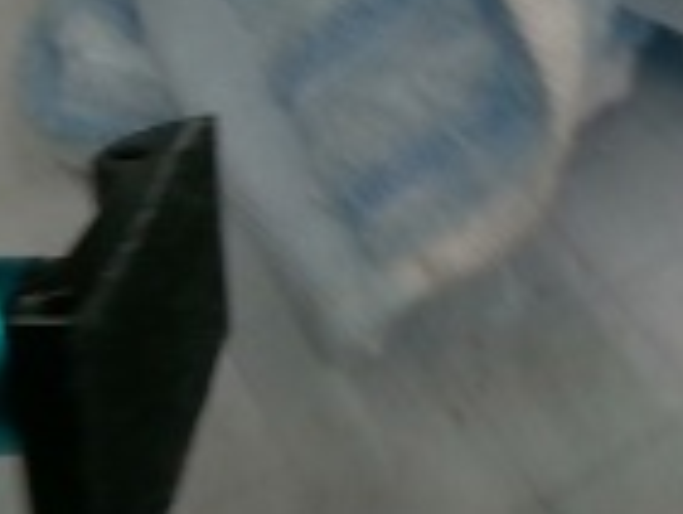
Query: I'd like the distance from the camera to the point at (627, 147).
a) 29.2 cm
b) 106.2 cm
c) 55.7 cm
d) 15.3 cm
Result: d)
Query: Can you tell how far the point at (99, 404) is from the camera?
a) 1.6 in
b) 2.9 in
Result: b)
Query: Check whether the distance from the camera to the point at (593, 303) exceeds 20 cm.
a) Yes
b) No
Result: b)
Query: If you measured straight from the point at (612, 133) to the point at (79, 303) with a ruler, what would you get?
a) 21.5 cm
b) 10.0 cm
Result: b)
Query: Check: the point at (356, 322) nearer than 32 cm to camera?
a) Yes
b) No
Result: a)
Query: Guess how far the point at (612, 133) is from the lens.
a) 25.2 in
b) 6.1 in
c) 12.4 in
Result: b)
